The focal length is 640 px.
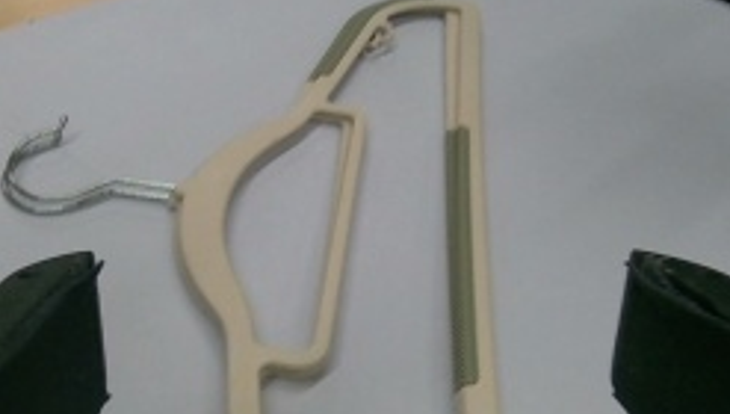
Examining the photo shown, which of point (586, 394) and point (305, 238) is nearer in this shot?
point (586, 394)

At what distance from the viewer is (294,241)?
26.7 centimetres

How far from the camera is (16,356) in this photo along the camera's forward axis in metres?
0.067

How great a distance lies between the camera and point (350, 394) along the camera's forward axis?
21.9 centimetres

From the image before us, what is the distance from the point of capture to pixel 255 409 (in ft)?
0.677

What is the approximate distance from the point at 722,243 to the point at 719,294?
0.245m

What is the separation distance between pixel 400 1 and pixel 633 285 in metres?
0.357

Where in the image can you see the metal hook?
(57, 205)

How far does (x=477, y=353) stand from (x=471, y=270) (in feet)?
0.130

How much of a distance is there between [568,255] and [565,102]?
11.9 centimetres

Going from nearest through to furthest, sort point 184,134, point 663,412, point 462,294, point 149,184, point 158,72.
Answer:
1. point 663,412
2. point 462,294
3. point 149,184
4. point 184,134
5. point 158,72

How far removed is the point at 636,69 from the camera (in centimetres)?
40.3

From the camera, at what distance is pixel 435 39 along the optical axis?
0.403 meters

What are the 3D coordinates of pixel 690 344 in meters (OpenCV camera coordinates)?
(0.040, 0.017, 0.084)

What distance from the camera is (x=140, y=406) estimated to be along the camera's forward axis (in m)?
0.203

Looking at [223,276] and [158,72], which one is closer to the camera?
[223,276]

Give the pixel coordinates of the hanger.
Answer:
[329, 309]

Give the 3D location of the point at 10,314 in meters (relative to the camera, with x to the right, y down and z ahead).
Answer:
(-0.042, 0.013, 0.072)

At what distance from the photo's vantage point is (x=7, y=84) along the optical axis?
318mm
